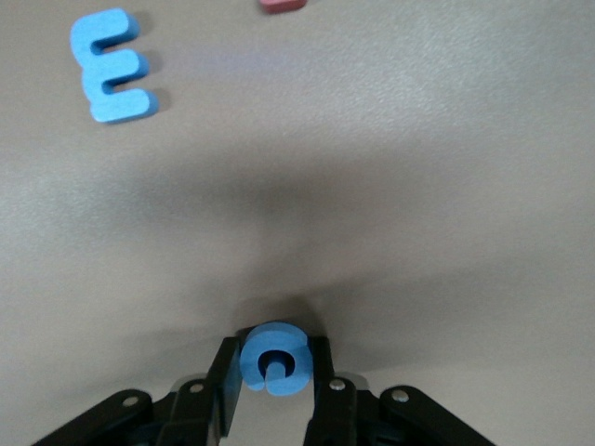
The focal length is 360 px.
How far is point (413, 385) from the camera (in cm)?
15.6
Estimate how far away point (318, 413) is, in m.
0.098
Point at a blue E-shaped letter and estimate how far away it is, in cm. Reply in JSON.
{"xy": [109, 67], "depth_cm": 13.1}
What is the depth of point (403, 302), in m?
0.148
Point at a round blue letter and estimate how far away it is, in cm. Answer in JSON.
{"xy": [273, 358], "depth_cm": 15.5}
